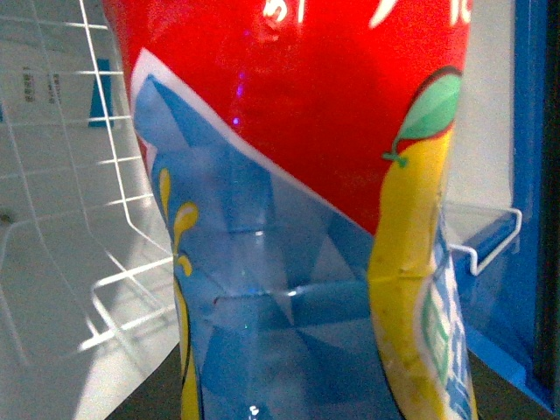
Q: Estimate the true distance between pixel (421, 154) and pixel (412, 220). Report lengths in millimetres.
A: Approximately 13 millimetres.
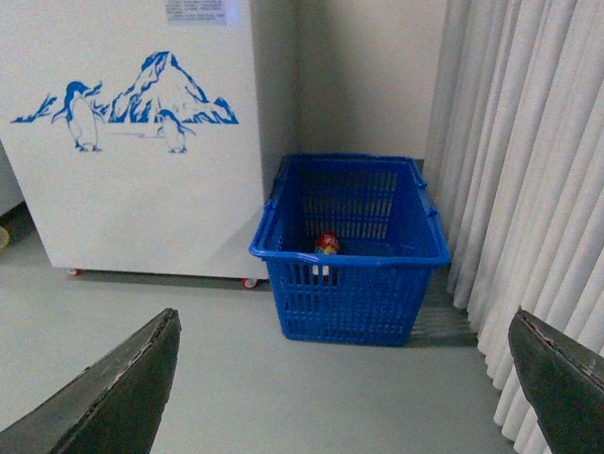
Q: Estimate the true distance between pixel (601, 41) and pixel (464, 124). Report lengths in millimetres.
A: Approximately 412 millimetres.
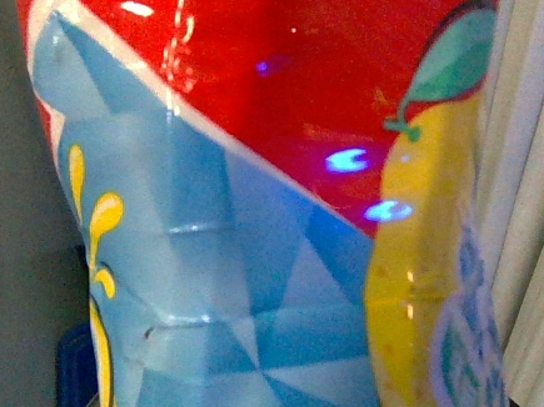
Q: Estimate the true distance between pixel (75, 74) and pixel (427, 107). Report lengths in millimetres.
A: Approximately 51 millimetres.
